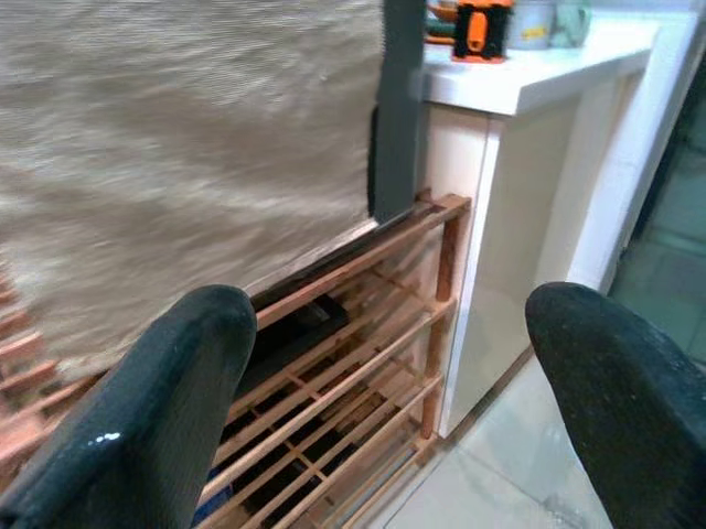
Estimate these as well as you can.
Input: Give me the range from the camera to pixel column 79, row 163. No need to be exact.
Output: ~258 mm
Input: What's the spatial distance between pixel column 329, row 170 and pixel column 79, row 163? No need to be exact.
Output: ~210 mm
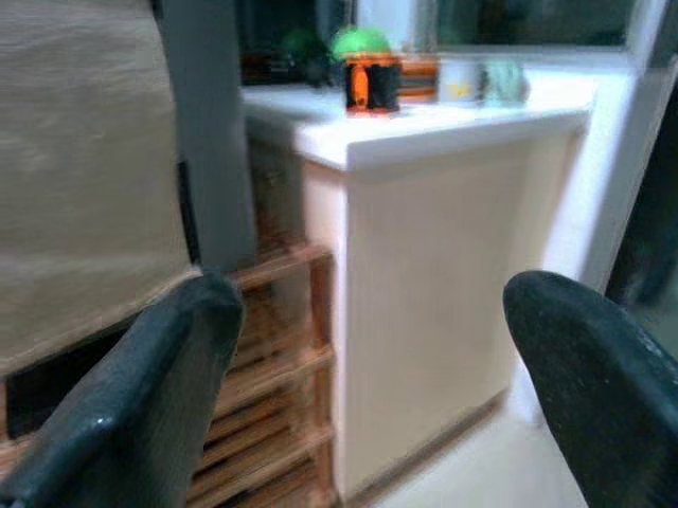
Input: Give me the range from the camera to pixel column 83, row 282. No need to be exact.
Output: ~420 mm
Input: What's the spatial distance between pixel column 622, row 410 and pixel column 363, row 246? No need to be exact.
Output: ~557 mm
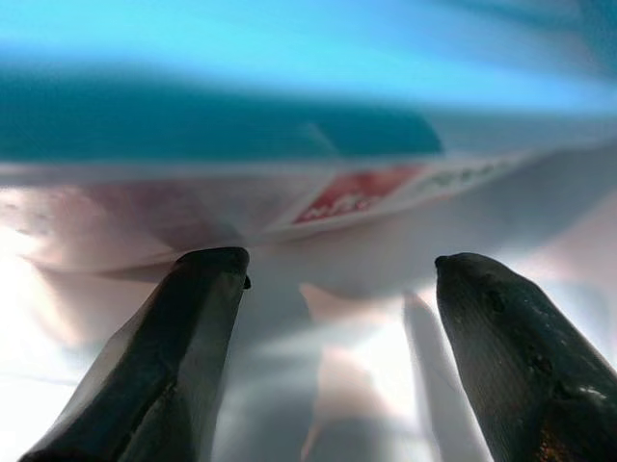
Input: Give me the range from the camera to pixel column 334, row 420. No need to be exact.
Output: ~111 mm
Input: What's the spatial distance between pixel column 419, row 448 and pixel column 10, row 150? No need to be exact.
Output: ~111 mm
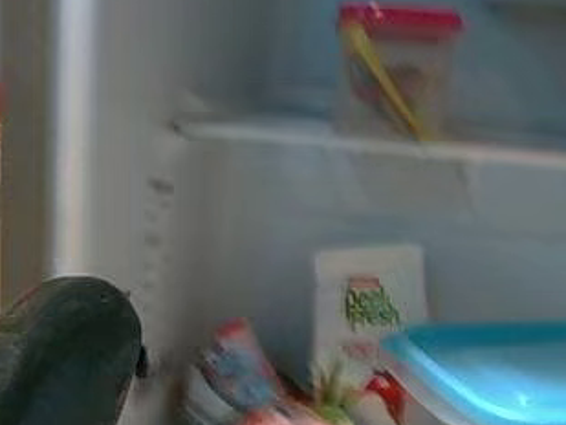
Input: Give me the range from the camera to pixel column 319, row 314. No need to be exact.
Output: ~424 mm
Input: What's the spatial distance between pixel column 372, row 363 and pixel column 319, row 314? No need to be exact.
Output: ~41 mm
